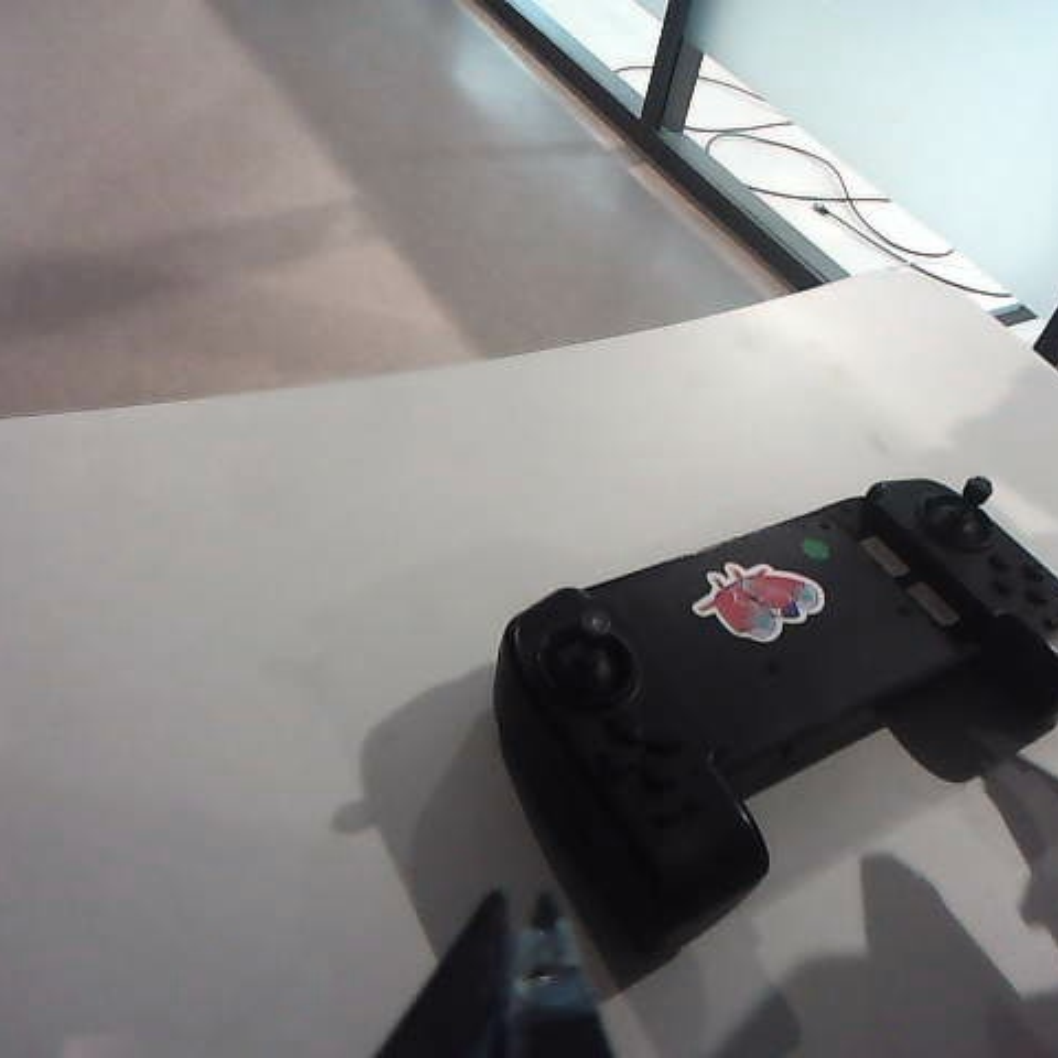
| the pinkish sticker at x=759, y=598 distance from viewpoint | 34.7 cm |
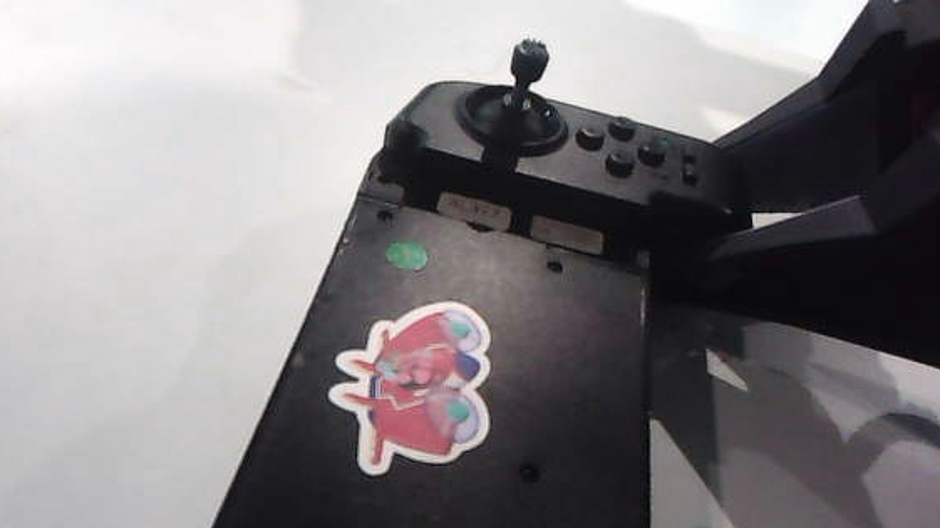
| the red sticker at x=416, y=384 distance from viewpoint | 16.0 cm |
